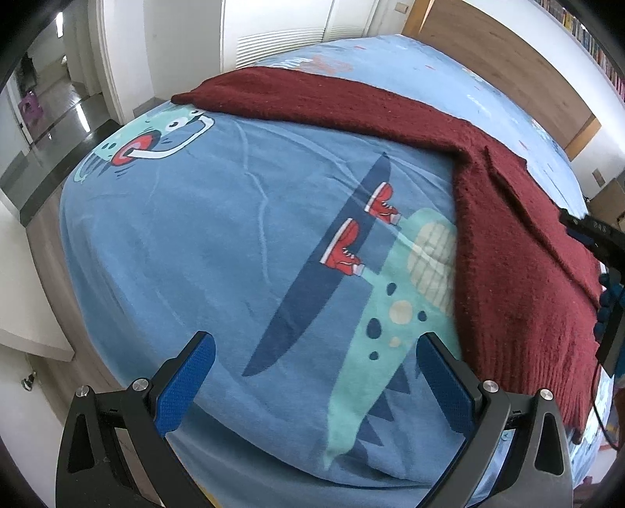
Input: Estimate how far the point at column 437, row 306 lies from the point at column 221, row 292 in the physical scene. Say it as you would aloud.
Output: Sixteen centimetres.
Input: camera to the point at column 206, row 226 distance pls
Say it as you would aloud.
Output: Seventeen centimetres.
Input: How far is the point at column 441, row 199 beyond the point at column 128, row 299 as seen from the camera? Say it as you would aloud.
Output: Nine centimetres.
